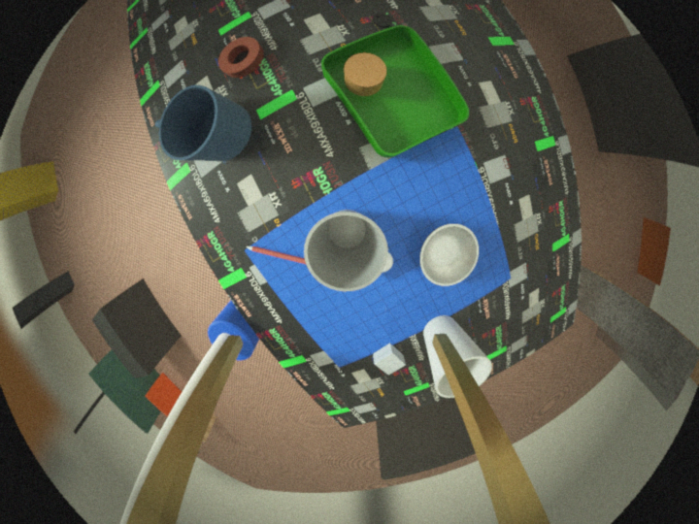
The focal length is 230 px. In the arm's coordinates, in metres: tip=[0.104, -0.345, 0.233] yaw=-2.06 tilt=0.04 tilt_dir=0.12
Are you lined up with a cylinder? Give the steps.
Cylinder: at (364, 74)
Going straight down, the gripper lands at: (345, 229)
Offset right in the picture ≈ 0.023 m
Offset up in the picture ≈ 0.189 m
Picture right, in the arm's axes = (cos(yaw), sin(yaw)) = (cos(-2.06), sin(-2.06)) = (-0.470, -0.883)
Picture up, in the arm's axes = (-sin(yaw), cos(yaw)) = (0.883, -0.470)
Move = offset right × picture right + offset up × picture up = 0.023 × (-0.470, -0.883) + 0.189 × (0.883, -0.470) = (0.156, -0.109) m
New position = tip + move = (0.104, -0.345) + (0.156, -0.109) = (0.260, -0.454) m
Length of the move = √(0.156² + (-0.109)²) = 0.190 m
Lined up (within 0.02 m)? 0.190 ≥ 0.02, so no
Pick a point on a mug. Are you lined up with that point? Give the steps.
Mug: at (196, 123)
Going straight down, the gripper lands at: (345, 229)
Offset right in the picture ≈ -0.199 m
Offset up in the picture ≈ 0.160 m
Picture right, in the arm's axes = (cos(yaw), sin(yaw)) = (cos(-2.06), sin(-2.06)) = (-0.470, -0.883)
Picture up, in the arm's axes = (-sin(yaw), cos(yaw)) = (0.883, -0.470)
Move = offset right × picture right + offset up × picture up = -0.199 × (-0.470, -0.883) + 0.160 × (0.883, -0.470) = (0.235, 0.101) m
New position = tip + move = (0.104, -0.345) + (0.235, 0.101) = (0.339, -0.244) m
Length of the move = √(0.235² + 0.101²) = 0.256 m
Lined up (within 0.02 m)? 0.256 ≥ 0.02, so no
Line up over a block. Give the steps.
Block: at (388, 359)
Going straight down, the gripper lands at: (345, 229)
Offset right in the picture ≈ 0.067 m
Offset up in the picture ≈ -0.203 m
Picture right, in the arm's axes = (cos(yaw), sin(yaw)) = (cos(-2.06), sin(-2.06)) = (-0.470, -0.883)
Picture up, in the arm's axes = (-sin(yaw), cos(yaw)) = (0.883, -0.470)
Move = offset right × picture right + offset up × picture up = 0.067 × (-0.470, -0.883) + (-0.203) × (0.883, -0.470) = (-0.211, 0.036) m
New position = tip + move = (0.104, -0.345) + (-0.211, 0.036) = (-0.107, -0.309) m
Length of the move = √((-0.211)² + 0.036²) = 0.214 m
Lined up to begin with (within 0.02 m)? 0.214 ≥ 0.02, so no
